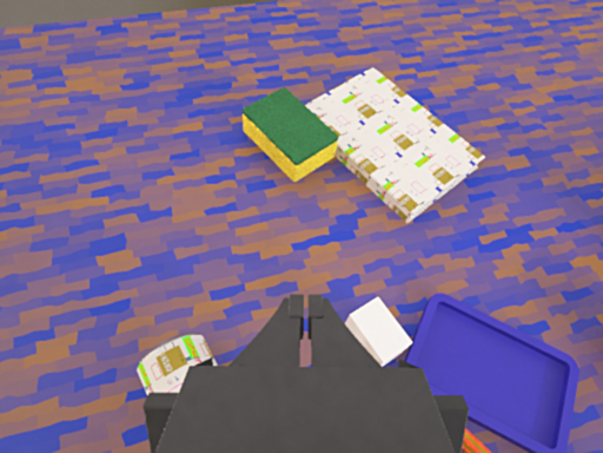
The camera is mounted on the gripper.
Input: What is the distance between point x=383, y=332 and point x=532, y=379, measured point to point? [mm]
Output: 145
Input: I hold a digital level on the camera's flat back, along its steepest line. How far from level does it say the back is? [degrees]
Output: 31
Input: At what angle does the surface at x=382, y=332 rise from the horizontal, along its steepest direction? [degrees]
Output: 0
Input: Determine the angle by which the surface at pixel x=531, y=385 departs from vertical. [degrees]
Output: 90
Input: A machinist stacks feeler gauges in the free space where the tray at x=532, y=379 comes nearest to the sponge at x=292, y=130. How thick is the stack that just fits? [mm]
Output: 179
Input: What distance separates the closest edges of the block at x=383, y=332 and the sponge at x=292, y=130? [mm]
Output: 157
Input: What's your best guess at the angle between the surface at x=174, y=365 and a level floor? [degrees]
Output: 1
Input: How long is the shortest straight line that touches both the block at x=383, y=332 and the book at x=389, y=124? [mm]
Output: 108
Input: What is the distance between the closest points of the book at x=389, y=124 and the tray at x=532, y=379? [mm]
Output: 81
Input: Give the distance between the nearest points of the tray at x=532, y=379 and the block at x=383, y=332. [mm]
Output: 6
